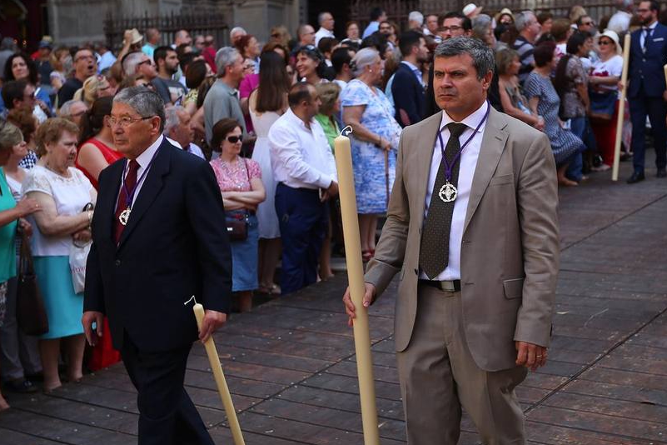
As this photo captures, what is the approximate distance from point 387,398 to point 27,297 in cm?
237

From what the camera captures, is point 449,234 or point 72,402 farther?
point 72,402

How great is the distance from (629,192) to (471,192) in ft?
26.9

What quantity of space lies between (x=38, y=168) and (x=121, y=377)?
4.78 feet

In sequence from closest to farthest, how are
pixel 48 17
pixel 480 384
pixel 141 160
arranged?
pixel 480 384
pixel 141 160
pixel 48 17

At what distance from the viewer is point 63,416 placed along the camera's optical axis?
264 inches

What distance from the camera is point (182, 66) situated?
1375cm

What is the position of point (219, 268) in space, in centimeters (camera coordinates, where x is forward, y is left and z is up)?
(510, 52, -21)

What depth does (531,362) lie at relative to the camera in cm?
407

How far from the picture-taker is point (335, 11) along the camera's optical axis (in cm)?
2980

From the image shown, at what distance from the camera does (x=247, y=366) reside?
284 inches

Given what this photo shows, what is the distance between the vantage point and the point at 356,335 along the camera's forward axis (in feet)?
14.1

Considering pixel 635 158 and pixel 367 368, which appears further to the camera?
pixel 635 158

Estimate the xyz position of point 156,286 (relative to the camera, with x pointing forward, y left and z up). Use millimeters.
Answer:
(5036, 793, -287)

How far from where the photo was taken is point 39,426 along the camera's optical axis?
6594 millimetres

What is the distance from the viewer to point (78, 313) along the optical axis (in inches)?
287

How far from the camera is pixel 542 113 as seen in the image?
11628 mm

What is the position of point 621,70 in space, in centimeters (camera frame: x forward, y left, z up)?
(1298, -346, 183)

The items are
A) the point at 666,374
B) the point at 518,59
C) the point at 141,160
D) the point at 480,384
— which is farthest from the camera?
the point at 518,59

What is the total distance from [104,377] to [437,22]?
10071mm

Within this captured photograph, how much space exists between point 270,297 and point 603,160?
245 inches

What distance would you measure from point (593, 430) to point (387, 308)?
2.92 meters

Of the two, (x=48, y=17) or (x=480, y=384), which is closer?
(x=480, y=384)
